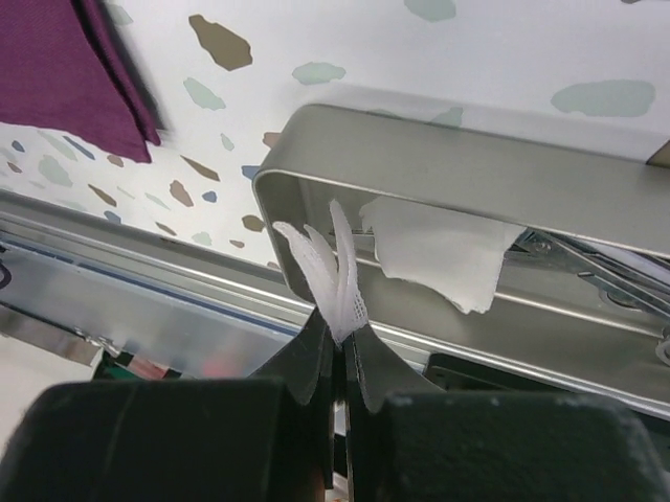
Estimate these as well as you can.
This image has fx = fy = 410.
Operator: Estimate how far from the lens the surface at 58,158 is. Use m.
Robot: Roughly 0.218 m.
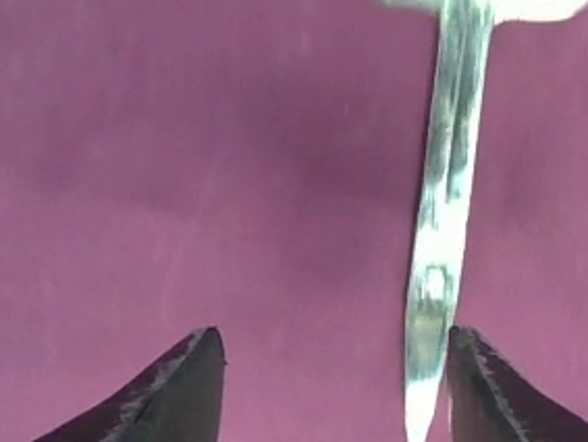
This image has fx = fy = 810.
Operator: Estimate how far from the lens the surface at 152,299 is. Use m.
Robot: Roughly 0.190 m.
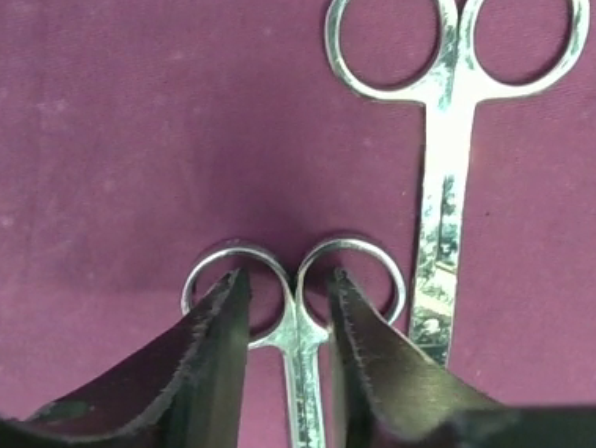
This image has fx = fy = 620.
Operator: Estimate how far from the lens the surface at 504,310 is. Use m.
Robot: Roughly 0.156 m.
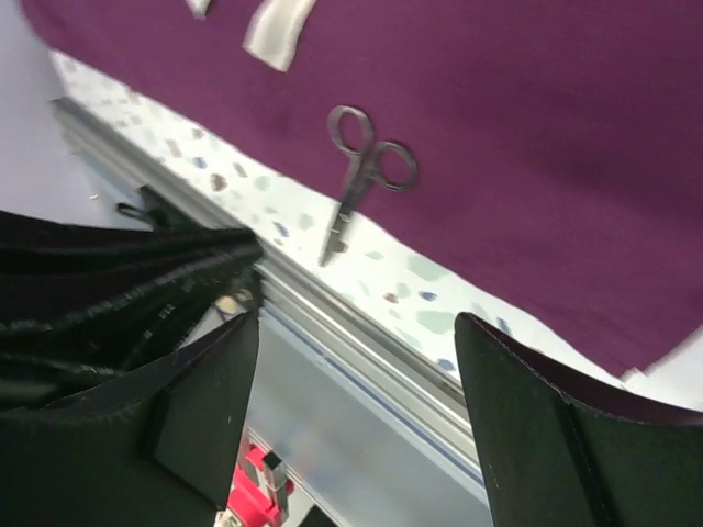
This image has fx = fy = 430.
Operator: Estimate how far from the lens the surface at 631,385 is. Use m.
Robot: Roughly 0.214 m.
